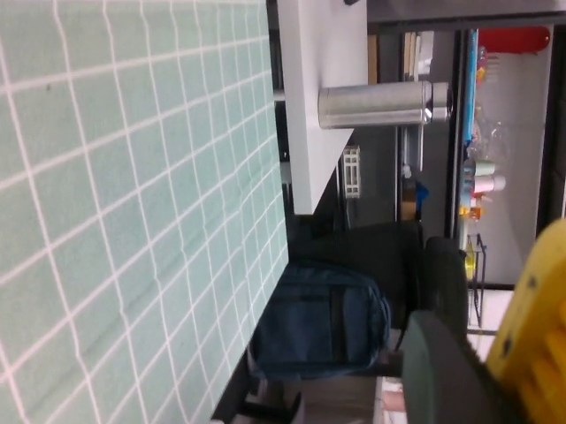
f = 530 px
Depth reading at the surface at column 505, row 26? about 2.23 m
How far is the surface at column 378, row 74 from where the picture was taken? about 2.27 m
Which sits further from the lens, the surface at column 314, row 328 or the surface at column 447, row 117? the surface at column 314, row 328
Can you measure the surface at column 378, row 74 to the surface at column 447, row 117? about 1.39 m
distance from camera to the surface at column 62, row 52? about 0.28 m
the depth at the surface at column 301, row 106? about 0.87 m
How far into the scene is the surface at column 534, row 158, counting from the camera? about 2.47 m
